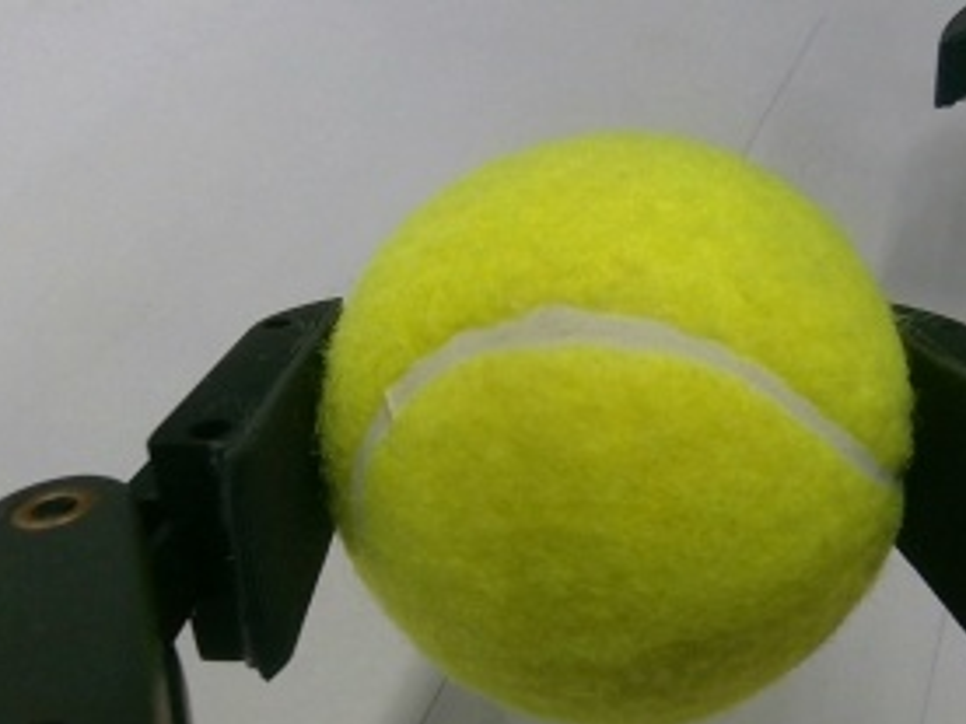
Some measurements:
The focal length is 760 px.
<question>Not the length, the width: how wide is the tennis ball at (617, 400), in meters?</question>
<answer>0.052 meters</answer>
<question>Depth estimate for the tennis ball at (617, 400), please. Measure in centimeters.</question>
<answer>5.5 centimeters</answer>
